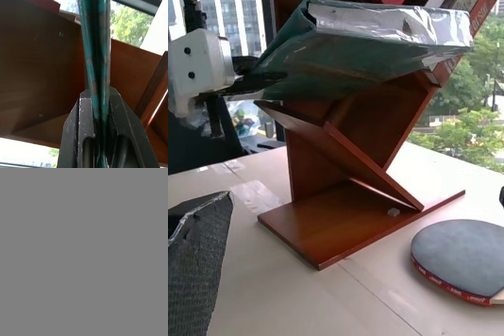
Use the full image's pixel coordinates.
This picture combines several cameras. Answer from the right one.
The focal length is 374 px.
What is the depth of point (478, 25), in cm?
37.5
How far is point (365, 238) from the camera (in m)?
0.480
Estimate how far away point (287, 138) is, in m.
0.540
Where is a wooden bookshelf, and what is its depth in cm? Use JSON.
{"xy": [345, 190], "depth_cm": 60.1}
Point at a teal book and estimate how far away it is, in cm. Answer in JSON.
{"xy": [355, 47], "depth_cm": 26.2}
